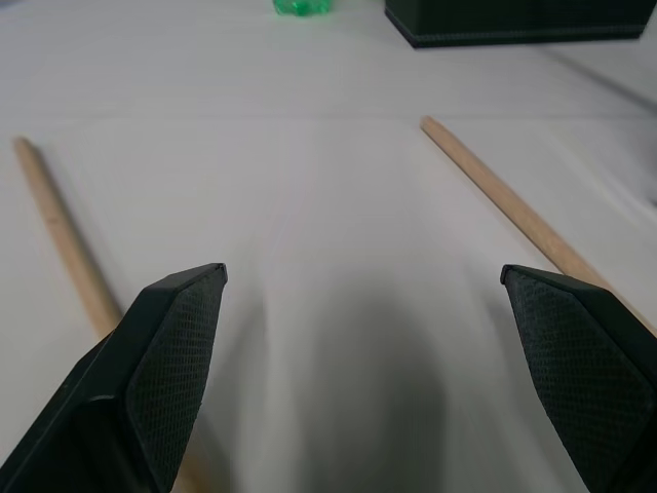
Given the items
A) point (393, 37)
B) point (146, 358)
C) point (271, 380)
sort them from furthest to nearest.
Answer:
point (393, 37)
point (271, 380)
point (146, 358)

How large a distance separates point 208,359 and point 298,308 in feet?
0.13

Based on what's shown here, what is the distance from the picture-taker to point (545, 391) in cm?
8.2

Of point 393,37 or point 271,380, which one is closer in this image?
point 271,380

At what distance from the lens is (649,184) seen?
17.6 cm

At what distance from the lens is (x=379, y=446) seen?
0.313 feet

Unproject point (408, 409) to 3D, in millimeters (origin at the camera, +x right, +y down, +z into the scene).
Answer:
(20, 41, 102)

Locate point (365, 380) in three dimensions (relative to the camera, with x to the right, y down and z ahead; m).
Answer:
(0.010, 0.035, 0.107)

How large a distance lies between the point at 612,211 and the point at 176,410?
0.568ft

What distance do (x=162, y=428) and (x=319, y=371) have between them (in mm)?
51

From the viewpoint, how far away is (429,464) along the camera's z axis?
0.09m

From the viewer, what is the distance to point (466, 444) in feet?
0.31

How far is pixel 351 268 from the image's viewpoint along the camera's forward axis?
13.7 centimetres

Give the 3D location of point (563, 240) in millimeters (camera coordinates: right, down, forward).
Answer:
(86, -3, 146)

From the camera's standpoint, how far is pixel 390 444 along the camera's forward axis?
97mm

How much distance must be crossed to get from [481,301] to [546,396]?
1.83 inches

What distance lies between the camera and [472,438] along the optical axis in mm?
95

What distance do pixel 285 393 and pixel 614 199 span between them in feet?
0.51

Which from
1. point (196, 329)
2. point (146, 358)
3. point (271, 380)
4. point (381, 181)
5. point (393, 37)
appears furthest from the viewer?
point (393, 37)

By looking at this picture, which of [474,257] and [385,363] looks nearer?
[385,363]

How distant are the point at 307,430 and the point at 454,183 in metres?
0.12

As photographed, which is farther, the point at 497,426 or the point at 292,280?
the point at 292,280

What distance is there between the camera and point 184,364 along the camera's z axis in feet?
0.25
